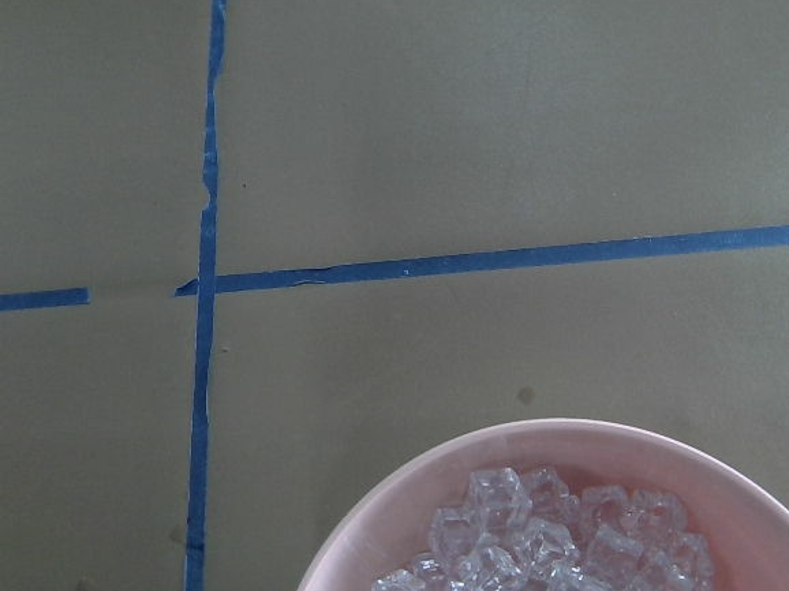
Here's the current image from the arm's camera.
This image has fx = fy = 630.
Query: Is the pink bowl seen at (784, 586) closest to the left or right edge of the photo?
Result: Right
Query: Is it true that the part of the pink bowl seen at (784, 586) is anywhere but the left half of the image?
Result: Yes
